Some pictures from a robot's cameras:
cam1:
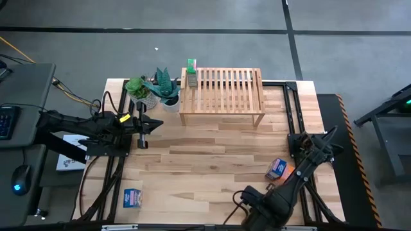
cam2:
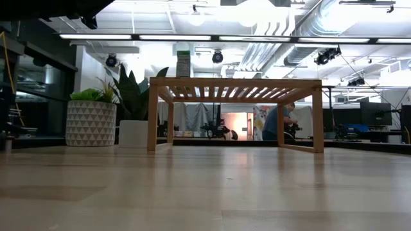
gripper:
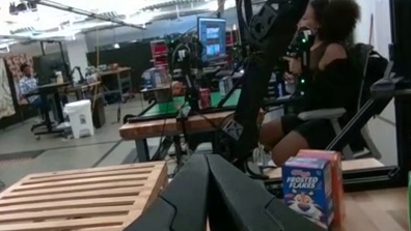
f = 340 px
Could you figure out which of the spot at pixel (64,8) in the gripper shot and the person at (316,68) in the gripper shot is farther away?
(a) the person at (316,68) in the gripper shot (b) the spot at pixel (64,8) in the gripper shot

b

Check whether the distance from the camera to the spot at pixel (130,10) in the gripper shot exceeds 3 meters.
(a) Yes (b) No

a

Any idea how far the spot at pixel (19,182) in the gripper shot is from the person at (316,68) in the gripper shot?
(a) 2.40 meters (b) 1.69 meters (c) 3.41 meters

b

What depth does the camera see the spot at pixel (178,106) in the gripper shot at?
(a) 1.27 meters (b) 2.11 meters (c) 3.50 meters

b

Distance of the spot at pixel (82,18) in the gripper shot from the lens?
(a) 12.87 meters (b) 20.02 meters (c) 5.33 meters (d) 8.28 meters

c

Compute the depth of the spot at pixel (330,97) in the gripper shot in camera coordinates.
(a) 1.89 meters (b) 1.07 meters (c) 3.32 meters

a

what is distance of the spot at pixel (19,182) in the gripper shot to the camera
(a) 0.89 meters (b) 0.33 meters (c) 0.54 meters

c

